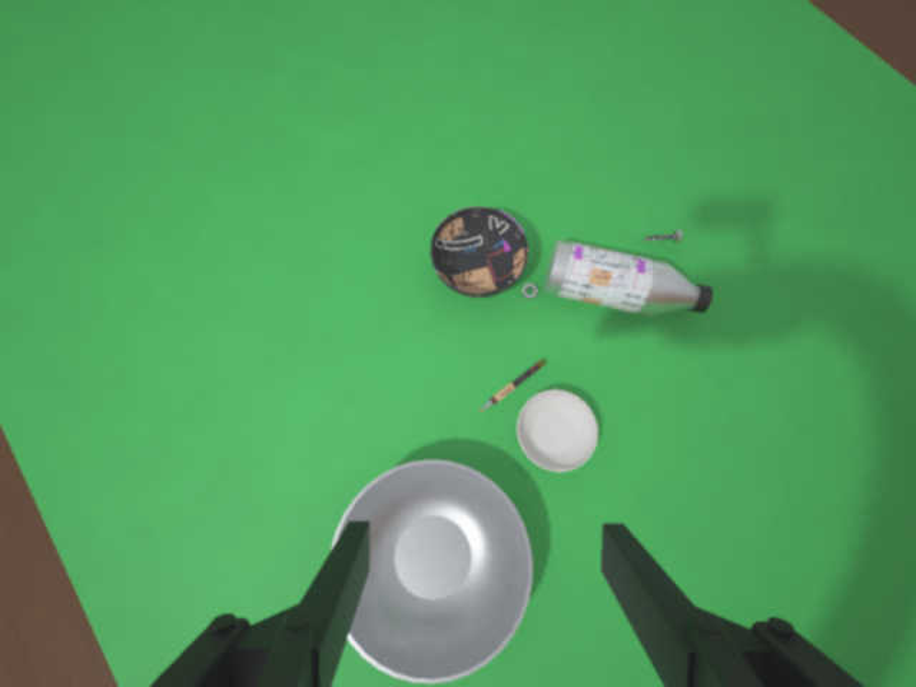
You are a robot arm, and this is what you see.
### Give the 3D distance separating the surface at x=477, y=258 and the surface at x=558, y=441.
22.5 cm

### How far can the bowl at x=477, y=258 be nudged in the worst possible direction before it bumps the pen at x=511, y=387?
8.4 cm

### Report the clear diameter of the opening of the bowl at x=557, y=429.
7.8 cm

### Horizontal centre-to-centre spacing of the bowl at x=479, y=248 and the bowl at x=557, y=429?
20.5 cm

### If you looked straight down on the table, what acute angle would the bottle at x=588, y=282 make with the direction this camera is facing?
78°

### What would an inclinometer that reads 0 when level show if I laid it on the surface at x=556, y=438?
0°

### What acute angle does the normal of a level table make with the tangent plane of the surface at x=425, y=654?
35°

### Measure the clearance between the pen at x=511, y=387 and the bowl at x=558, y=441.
2.4 cm

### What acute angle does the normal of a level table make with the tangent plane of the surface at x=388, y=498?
41°

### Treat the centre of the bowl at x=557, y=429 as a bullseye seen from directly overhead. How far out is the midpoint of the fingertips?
11.8 cm

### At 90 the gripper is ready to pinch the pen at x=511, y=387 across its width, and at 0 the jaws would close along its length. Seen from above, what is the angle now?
38°

